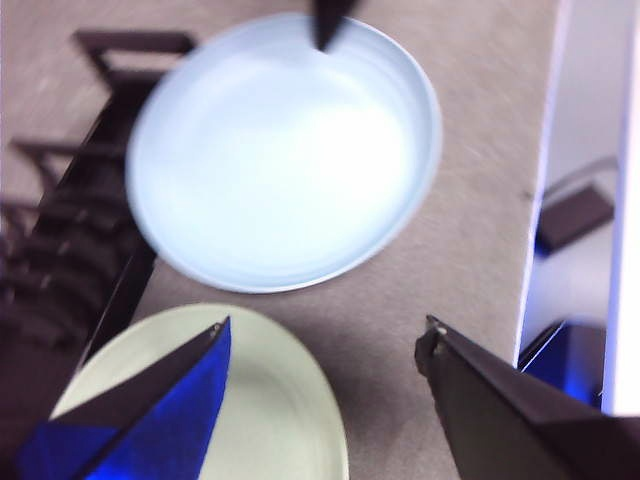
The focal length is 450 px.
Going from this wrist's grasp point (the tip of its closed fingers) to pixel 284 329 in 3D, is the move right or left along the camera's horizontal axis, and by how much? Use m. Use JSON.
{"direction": "left", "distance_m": 0.028}

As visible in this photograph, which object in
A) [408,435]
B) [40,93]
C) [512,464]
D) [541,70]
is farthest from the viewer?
[40,93]

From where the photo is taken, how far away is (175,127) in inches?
13.53

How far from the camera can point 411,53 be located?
0.388m

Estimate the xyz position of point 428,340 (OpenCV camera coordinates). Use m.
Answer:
(0.026, 0.026, 0.116)

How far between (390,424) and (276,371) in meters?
0.077

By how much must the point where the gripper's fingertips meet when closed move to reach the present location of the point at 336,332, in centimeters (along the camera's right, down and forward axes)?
(0.6, 3.4, 16.8)

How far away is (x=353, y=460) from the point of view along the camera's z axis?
0.267m

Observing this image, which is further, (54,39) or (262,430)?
(54,39)

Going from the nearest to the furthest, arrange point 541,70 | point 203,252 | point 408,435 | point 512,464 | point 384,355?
point 512,464
point 408,435
point 384,355
point 203,252
point 541,70

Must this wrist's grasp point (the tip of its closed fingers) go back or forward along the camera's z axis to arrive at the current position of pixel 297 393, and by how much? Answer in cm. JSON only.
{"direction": "forward", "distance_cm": 14.9}

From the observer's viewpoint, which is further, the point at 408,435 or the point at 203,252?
the point at 203,252

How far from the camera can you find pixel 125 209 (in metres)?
0.336

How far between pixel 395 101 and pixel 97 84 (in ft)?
1.037

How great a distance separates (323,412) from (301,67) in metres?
0.257

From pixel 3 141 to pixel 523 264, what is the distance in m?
0.503

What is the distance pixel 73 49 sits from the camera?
1.645ft

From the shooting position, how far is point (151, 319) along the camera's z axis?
12.12 inches

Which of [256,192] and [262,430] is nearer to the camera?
[262,430]

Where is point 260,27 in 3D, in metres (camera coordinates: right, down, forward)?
(-0.051, -0.161, 0.344)

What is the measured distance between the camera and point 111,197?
33.9 centimetres

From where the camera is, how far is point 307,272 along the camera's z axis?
317mm

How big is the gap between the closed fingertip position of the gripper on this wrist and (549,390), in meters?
0.062

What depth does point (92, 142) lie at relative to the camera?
0.397 metres

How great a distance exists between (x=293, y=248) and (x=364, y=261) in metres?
0.053

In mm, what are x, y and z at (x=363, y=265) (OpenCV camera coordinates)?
(25, 17, 315)

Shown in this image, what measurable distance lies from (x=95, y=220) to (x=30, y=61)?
0.325m
